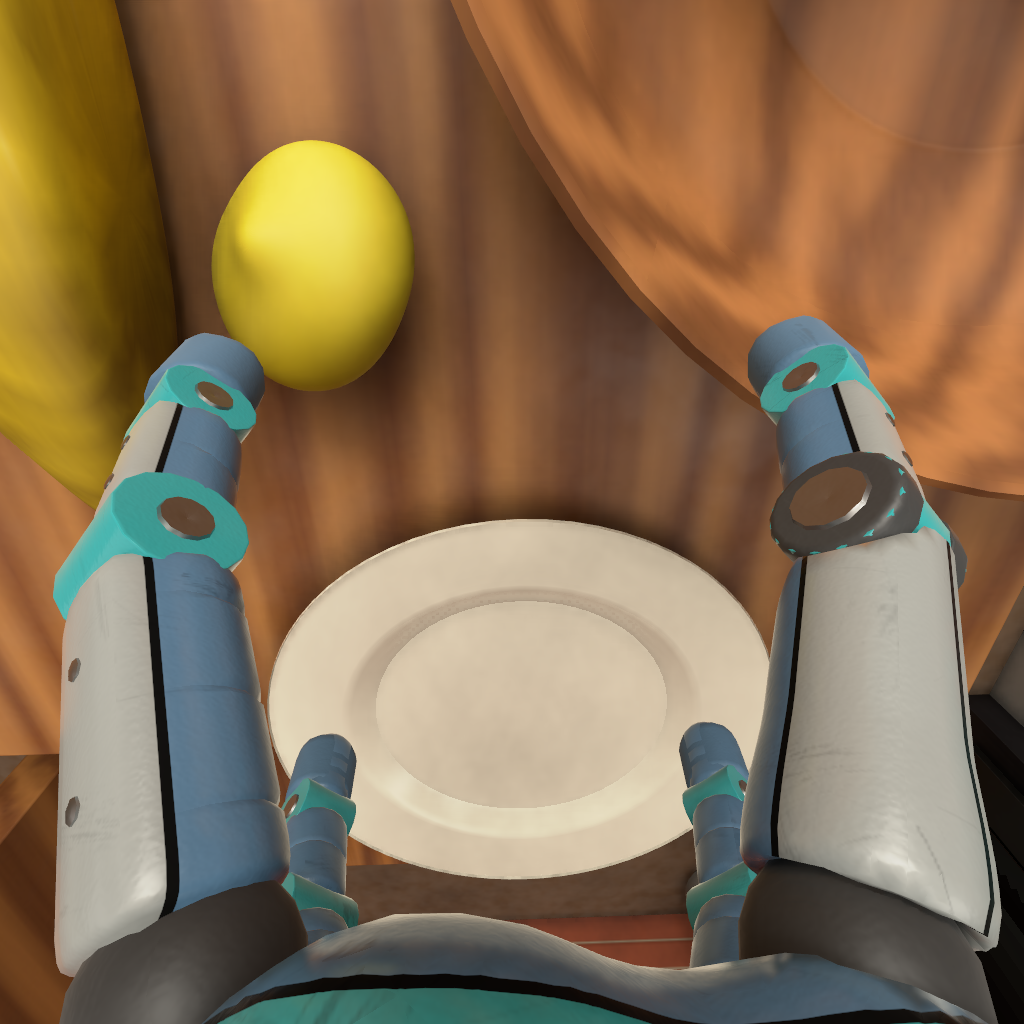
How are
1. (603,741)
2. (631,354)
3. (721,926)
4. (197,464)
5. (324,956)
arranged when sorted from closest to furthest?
1. (324,956)
2. (197,464)
3. (721,926)
4. (631,354)
5. (603,741)

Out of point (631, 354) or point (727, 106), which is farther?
point (631, 354)

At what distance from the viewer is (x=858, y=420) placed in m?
0.068

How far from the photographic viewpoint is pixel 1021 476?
0.448ft

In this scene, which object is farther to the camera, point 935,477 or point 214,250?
point 214,250

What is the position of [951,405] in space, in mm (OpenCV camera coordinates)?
(124, -30, 152)

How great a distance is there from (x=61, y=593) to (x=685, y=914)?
2276mm

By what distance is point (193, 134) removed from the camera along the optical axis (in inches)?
6.85

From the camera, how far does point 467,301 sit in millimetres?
199

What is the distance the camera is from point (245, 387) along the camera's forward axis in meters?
0.089

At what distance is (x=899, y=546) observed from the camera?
53 mm

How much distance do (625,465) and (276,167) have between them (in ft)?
0.522

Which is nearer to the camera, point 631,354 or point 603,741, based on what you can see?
point 631,354

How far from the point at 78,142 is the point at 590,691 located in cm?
28.4

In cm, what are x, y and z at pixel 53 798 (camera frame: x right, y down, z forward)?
(-37.2, 23.3, 43.8)

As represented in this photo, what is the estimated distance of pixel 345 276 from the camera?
0.485 feet

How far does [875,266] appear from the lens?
17.1cm

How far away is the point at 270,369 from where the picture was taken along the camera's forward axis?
0.166 m

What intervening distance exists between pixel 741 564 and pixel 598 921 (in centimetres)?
203.1

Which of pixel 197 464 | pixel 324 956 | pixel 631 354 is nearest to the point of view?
pixel 324 956

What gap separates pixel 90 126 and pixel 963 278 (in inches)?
10.12

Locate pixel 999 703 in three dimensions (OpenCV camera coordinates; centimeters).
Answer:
(119.0, 46.7, 131.5)

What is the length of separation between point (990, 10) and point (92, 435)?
0.288m
